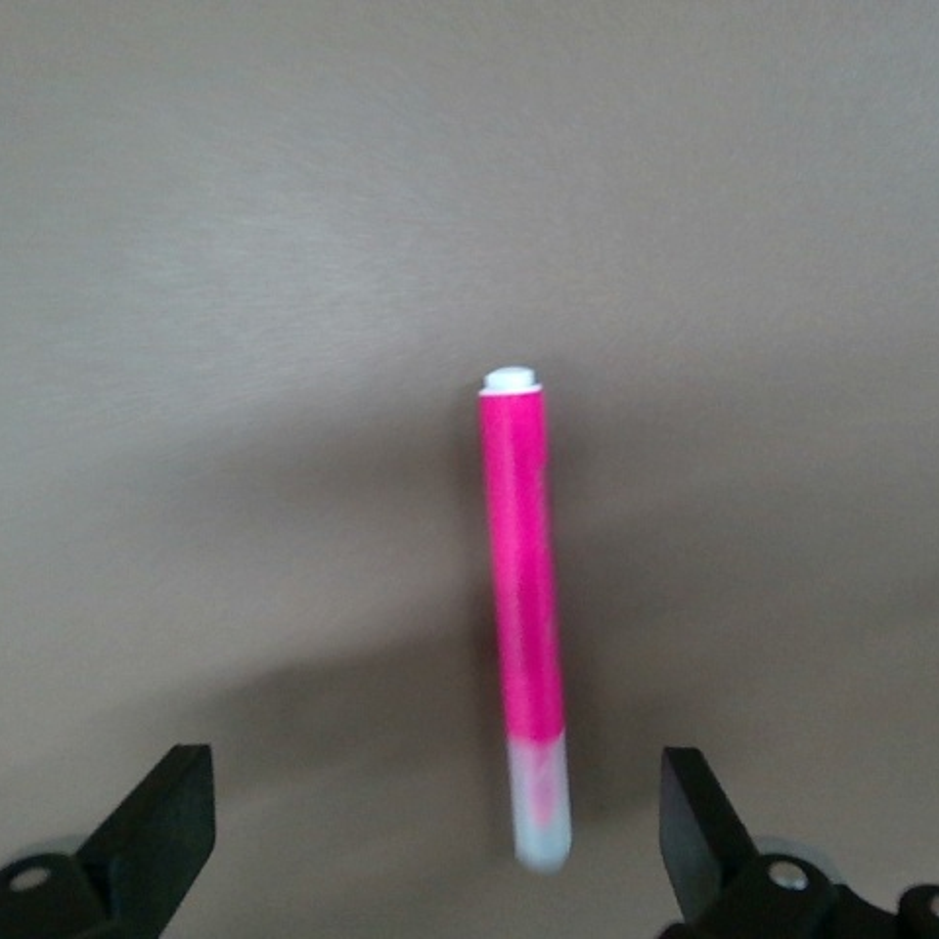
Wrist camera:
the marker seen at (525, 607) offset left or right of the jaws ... 0.020 meters to the right.
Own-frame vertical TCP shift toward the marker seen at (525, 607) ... Up.
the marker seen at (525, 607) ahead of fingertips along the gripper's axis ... 0.024 meters.
